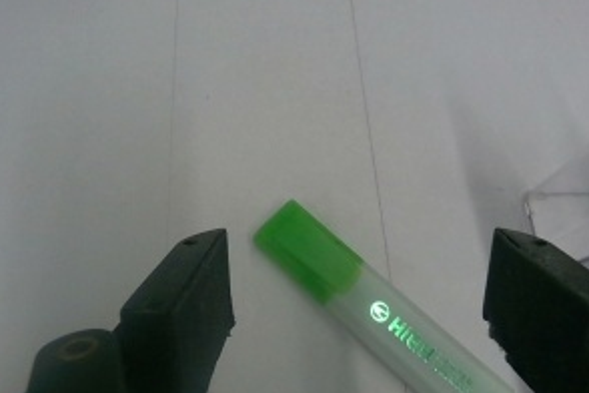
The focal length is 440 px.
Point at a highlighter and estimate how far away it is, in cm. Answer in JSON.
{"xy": [387, 327], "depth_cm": 16.3}
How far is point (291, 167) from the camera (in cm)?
19.5
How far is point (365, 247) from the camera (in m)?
0.187
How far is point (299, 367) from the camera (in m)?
0.167
